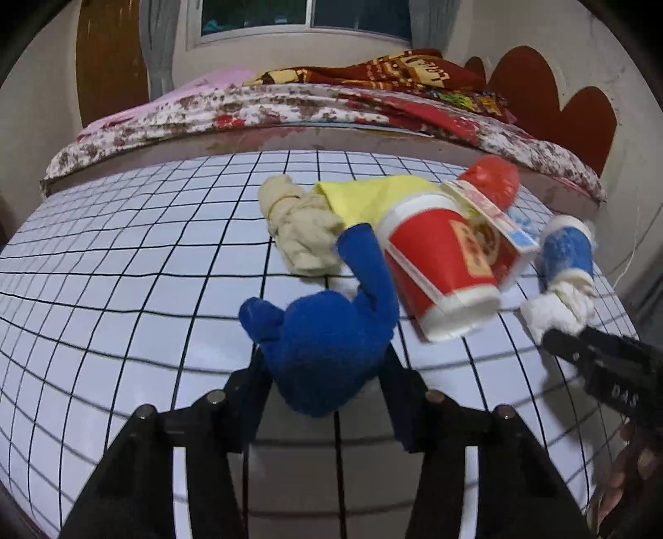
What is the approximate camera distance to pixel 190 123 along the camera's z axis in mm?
362

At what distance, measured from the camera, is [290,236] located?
15.8 cm

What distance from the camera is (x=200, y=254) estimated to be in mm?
196

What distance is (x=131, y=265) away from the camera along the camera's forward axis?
18.2cm

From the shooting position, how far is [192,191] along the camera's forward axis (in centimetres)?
27.4

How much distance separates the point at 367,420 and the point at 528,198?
49.1 cm

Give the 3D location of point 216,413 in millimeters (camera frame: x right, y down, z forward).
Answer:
(-33, 40, 67)

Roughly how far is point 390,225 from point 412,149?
14.91 inches

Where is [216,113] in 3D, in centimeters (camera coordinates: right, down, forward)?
(-20.0, -31.7, 36.6)

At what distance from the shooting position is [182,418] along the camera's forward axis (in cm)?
6.7

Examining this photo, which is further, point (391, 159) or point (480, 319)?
point (391, 159)

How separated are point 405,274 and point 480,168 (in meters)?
0.17

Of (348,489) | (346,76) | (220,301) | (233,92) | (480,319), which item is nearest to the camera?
(348,489)

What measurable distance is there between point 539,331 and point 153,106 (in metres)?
0.77

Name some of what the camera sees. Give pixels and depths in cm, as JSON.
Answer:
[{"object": "yellow cloth", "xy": [373, 199], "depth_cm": 19.5}, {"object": "checked table", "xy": [124, 265], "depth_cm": 18.0}, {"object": "blue cloth wad", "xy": [327, 344], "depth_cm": 8.9}, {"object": "beige rag", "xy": [298, 228], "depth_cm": 15.4}]

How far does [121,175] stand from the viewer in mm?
331

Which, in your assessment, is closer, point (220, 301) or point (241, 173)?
point (220, 301)

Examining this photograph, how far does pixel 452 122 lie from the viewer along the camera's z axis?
41.4 centimetres
